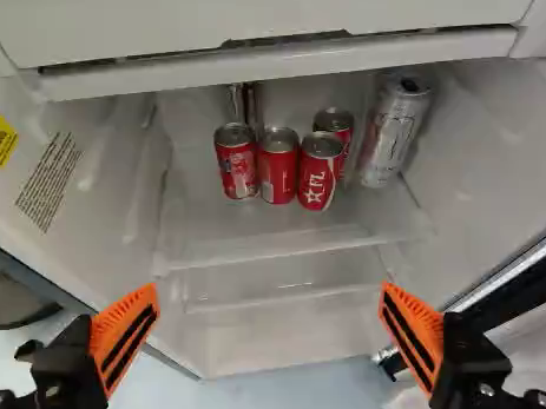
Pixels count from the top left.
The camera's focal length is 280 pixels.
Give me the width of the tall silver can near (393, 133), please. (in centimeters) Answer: 6.2 centimeters
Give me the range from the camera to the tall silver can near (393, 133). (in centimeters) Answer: 36.4 centimeters
